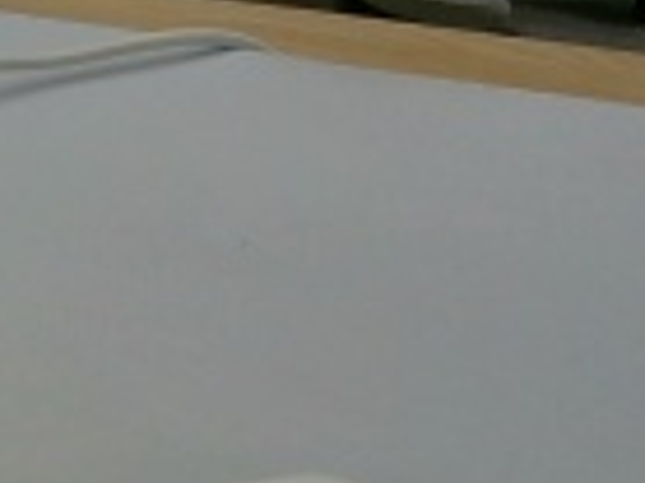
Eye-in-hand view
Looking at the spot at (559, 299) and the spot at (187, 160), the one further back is the spot at (187, 160).
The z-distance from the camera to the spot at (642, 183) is 385 millimetres.
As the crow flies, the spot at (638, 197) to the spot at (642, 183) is 11 millimetres.
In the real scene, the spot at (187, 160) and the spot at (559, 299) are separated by 147 millimetres, point to point.
